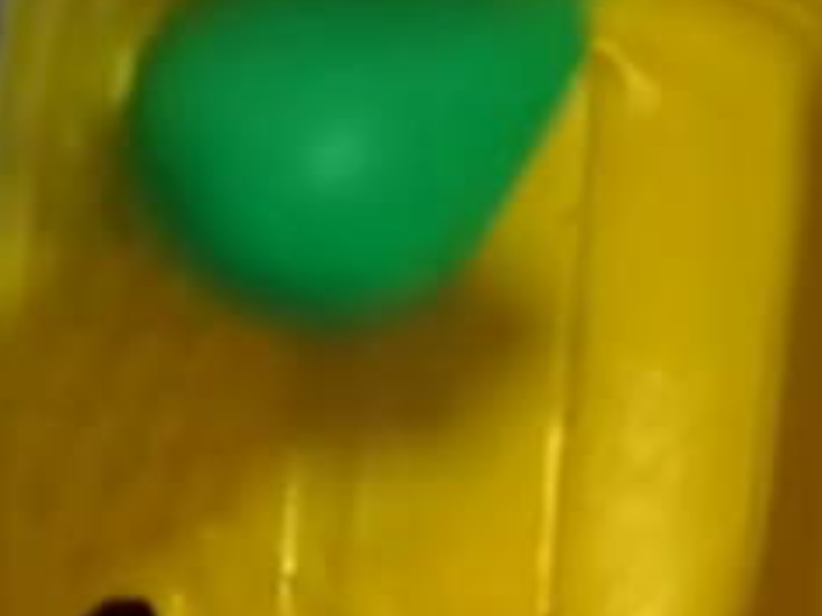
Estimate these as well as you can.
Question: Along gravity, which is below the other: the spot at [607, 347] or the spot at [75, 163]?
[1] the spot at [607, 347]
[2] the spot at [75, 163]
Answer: [1]

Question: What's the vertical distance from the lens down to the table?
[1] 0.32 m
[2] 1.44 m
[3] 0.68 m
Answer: [1]

